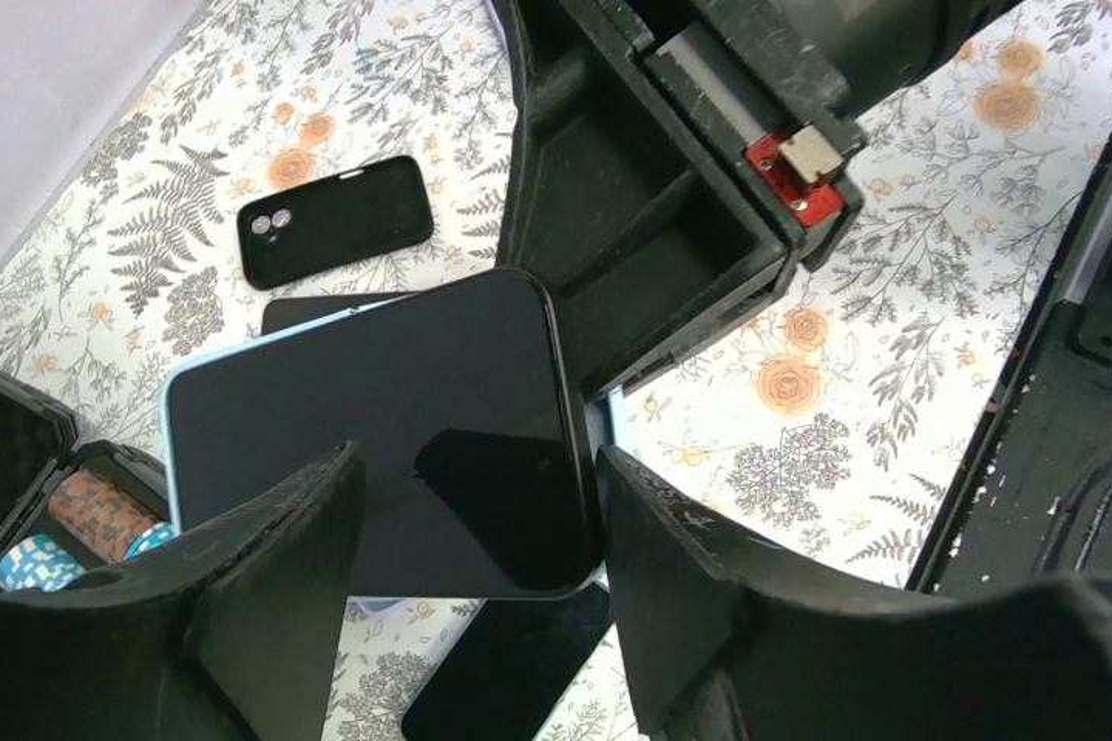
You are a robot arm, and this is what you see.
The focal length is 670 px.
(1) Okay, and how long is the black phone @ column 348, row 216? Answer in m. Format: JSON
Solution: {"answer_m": 0.152}
